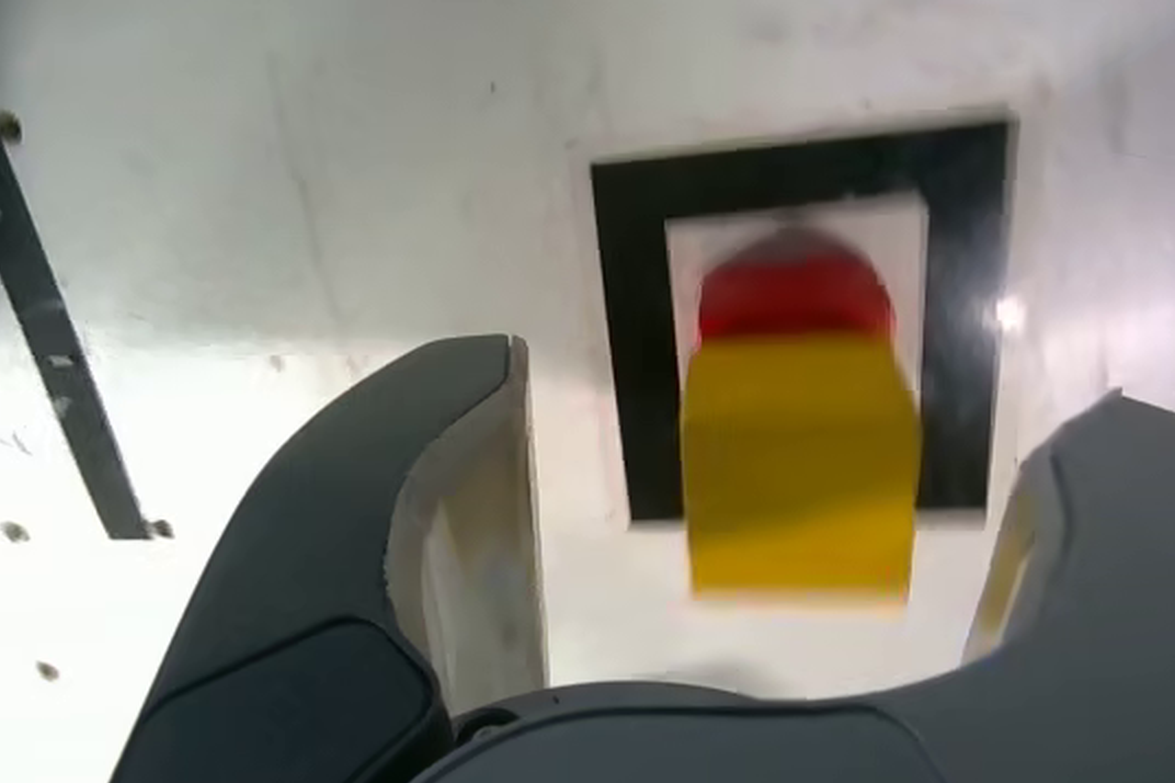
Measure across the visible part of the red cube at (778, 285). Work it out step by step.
Real size ≈ 4.1 cm
Edges: (700, 288), (884, 282)
Size in the image = √((884 - 700)² + (288 - 282)²) = 184 px
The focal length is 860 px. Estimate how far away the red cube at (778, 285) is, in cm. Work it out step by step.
Depth = focal length × real size / size in the image = 860 × 4.1 / 184 = 19.2 cm
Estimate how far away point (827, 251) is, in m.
0.211
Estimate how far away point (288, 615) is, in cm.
7.6
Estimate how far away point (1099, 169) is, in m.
0.191
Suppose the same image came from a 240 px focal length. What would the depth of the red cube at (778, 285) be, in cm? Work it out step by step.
Depth = focal length × real size / size in the image = 240 × 4.1 / 184 = 5.3 cm
